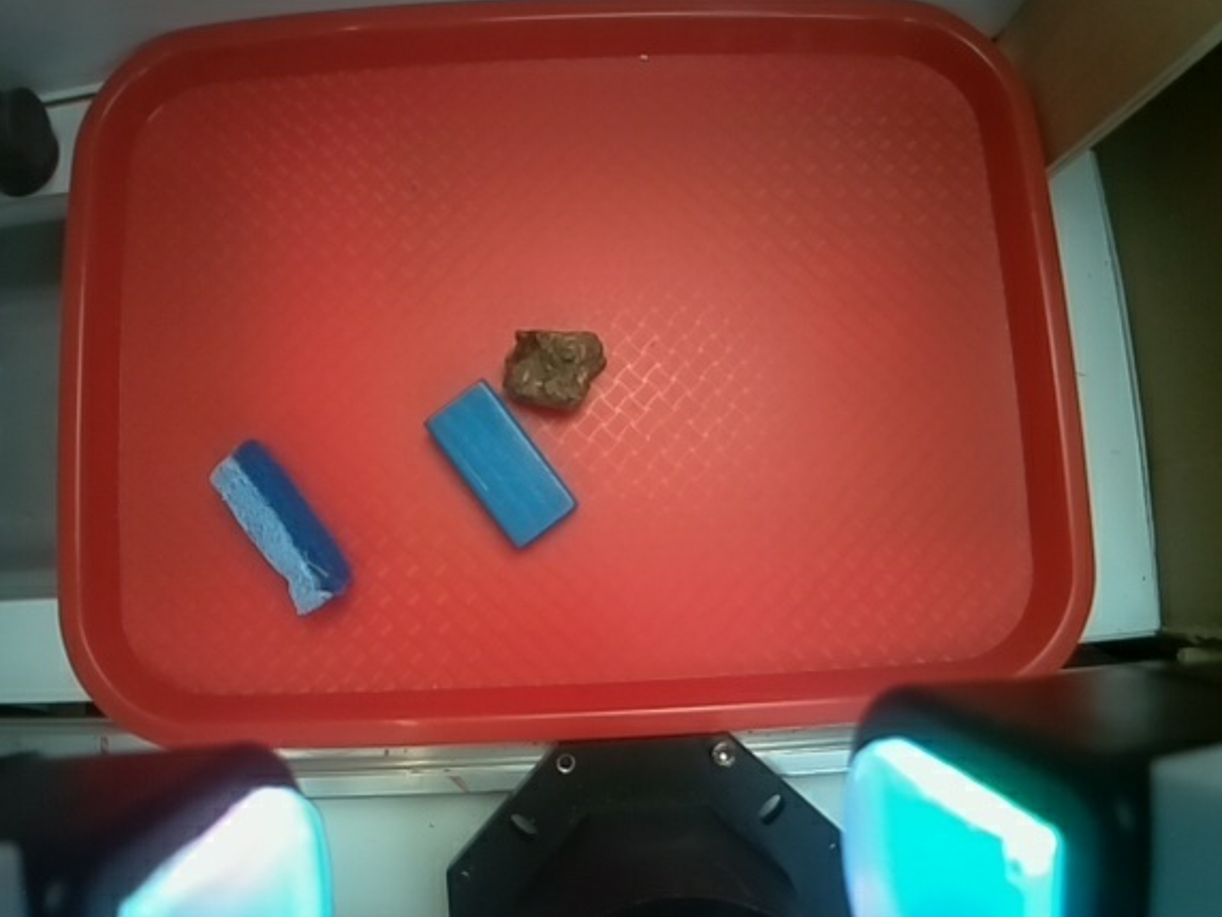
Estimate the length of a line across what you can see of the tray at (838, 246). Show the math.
Actual span ≈ 40.3 cm
Opposite edges: (61, 395), (1070, 343)
Span in the image = √((1070 − 61)² + (395 − 343)²) = 1010 px
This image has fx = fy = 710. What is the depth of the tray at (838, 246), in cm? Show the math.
Depth = focal length × actual span / span in the image = 710 × 40.3 / 1010 = 28.3 cm
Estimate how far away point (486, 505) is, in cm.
26.4
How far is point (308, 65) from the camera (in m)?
0.288
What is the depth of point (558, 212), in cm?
28.5
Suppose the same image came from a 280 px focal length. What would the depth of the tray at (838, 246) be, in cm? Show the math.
Depth = focal length × actual span / span in the image = 280 × 40.3 / 1010 = 11.2 cm
